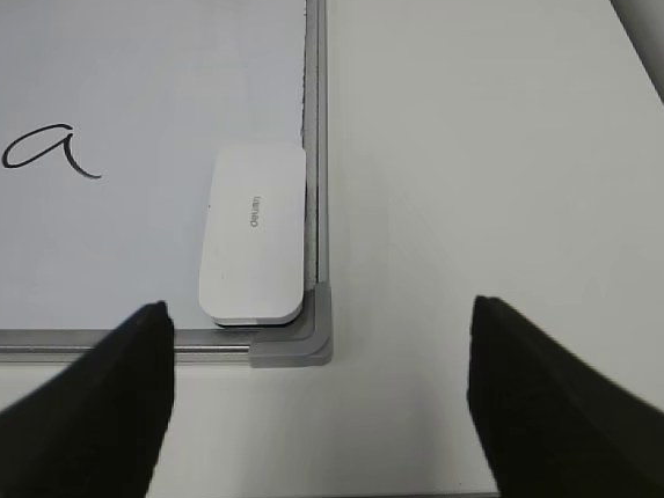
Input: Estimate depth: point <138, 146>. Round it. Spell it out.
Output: sixteen inches
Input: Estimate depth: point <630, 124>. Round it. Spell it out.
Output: seventeen inches
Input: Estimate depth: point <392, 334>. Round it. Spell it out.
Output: thirteen inches
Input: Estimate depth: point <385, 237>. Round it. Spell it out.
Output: fourteen inches
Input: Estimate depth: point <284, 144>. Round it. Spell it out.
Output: sixteen inches
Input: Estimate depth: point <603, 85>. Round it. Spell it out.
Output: eighteen inches
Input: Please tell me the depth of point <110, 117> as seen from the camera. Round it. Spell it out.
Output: seventeen inches
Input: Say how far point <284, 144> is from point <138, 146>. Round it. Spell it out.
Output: four inches
